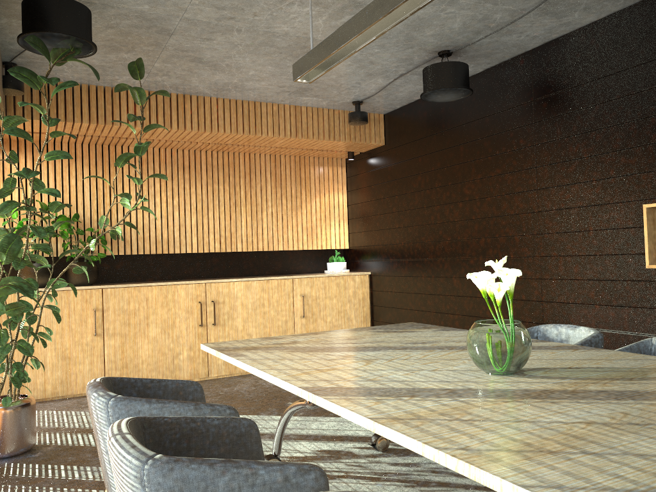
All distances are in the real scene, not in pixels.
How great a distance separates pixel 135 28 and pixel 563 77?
386 centimetres

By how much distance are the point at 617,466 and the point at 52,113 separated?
244 inches

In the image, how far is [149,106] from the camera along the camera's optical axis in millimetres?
6585

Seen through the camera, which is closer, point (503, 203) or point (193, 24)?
point (193, 24)

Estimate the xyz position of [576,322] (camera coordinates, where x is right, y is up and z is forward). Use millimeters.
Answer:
(2285, -703, 5216)

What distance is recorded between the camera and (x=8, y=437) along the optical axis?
4477 mm

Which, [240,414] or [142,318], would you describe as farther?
[142,318]

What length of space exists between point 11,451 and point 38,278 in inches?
99.6

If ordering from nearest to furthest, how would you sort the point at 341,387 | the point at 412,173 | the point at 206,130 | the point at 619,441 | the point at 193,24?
the point at 619,441, the point at 341,387, the point at 193,24, the point at 206,130, the point at 412,173

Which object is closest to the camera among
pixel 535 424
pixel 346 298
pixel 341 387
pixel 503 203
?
pixel 535 424

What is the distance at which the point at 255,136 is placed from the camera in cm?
714

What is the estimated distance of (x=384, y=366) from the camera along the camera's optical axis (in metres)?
2.91

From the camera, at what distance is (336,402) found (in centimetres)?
222

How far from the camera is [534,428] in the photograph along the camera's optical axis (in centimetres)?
180

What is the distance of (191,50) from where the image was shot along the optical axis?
17.5 ft

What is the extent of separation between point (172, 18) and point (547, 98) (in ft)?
11.5

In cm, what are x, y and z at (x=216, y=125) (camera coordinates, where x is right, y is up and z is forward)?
(-135, 146, 687)

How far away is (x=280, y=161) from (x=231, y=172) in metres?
0.80

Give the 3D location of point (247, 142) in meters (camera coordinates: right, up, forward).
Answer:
(-1.06, 1.36, 7.49)

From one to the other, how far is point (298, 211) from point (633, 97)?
16.2 feet

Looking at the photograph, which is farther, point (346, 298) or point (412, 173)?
point (346, 298)

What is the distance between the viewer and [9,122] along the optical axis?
4500mm

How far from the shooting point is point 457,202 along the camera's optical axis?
6.66 m
